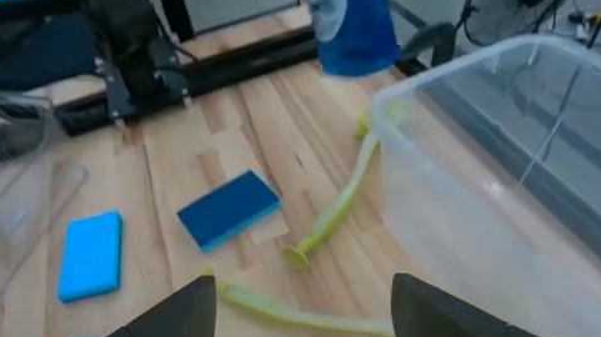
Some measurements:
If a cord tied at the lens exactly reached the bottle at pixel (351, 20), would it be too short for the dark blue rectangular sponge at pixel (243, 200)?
yes
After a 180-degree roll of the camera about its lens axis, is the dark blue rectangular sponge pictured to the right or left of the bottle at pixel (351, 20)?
right
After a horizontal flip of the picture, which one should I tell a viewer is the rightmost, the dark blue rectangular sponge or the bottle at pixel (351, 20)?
the dark blue rectangular sponge
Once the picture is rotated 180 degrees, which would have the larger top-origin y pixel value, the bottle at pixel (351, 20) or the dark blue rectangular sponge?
the bottle
